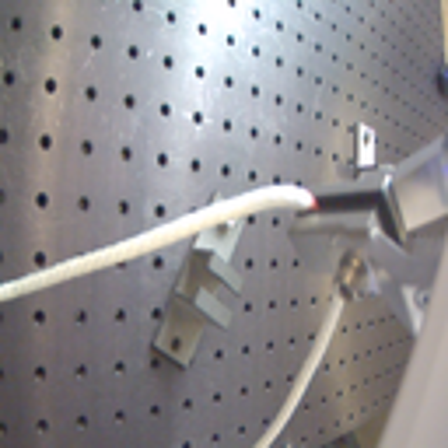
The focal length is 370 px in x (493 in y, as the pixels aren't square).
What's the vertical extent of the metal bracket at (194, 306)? 2.8 cm
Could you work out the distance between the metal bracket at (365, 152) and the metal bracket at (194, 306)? 22.7 cm
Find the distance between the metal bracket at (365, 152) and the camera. 35.1 cm
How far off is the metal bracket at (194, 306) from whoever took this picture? 21.6 cm
